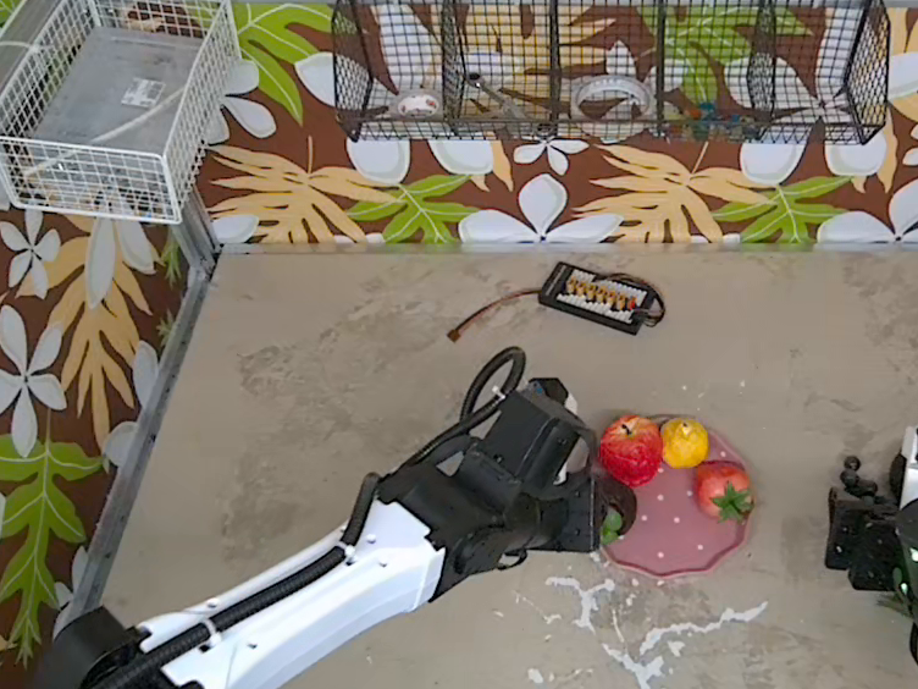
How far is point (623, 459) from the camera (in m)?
0.941
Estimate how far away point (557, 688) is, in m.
0.863
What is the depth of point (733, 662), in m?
0.881
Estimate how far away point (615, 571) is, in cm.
93.4
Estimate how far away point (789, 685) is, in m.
0.870
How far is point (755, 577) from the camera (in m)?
0.935
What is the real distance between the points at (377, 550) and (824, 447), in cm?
63.5
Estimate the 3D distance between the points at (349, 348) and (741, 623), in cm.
57.4
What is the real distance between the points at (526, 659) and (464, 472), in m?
0.312
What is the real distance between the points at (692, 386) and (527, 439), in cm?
47.8
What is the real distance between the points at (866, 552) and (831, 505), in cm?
8.3
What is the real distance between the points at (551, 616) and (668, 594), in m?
0.123
